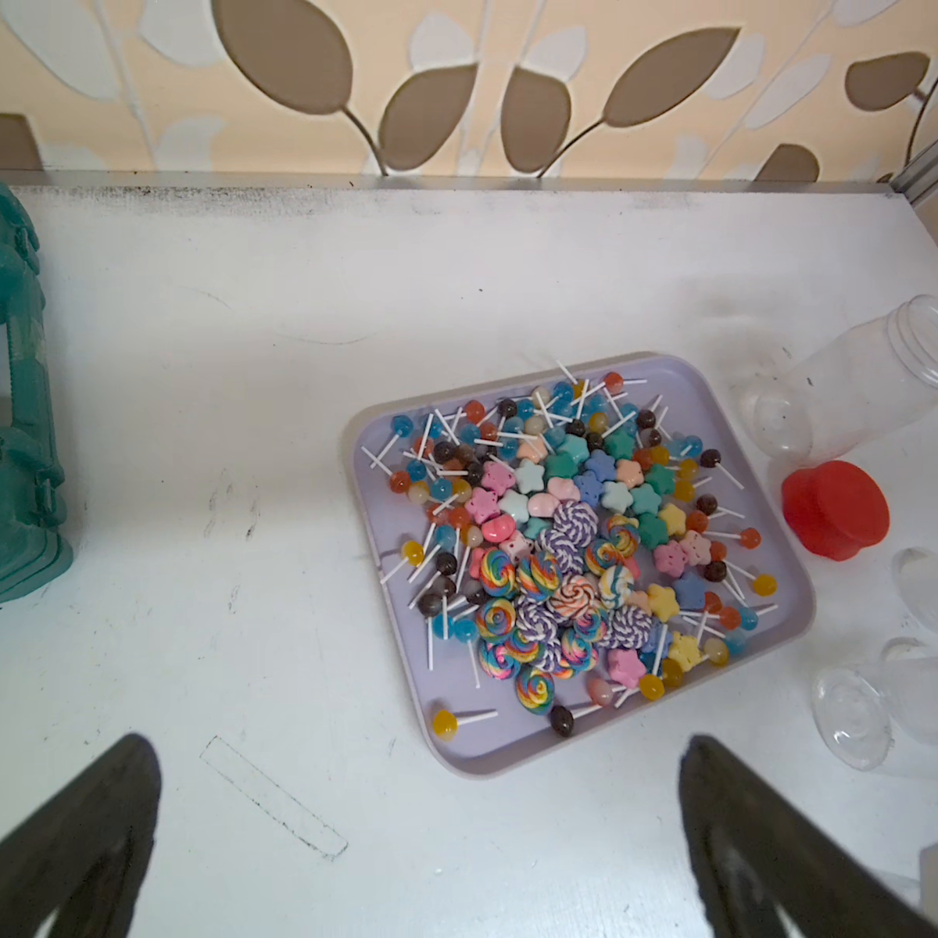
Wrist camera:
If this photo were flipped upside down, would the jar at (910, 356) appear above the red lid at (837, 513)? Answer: no
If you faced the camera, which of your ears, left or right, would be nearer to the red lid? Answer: left
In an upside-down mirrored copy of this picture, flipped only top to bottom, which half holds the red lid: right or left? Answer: right
